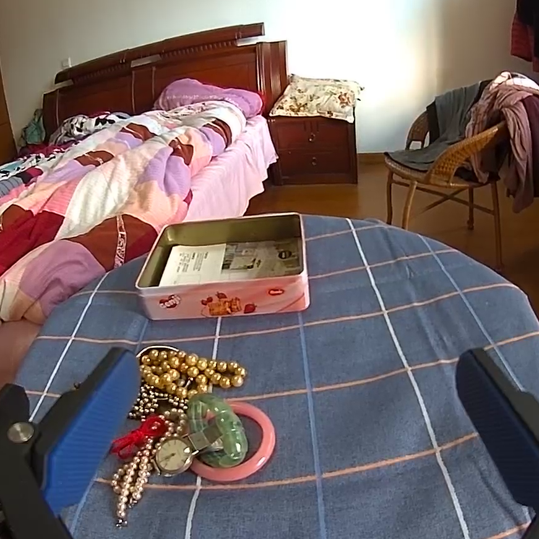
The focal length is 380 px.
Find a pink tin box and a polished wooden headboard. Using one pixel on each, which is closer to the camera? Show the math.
Pink tin box: at (255, 244), depth ≈ 54.3 cm
Polished wooden headboard: at (128, 79), depth ≈ 236.8 cm
Compare the depths: 54.3 < 236.8
Answer: pink tin box
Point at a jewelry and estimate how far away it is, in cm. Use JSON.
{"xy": [221, 476], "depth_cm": 24.3}
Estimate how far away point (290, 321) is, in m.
0.406
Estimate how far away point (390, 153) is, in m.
1.468
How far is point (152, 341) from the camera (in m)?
0.393
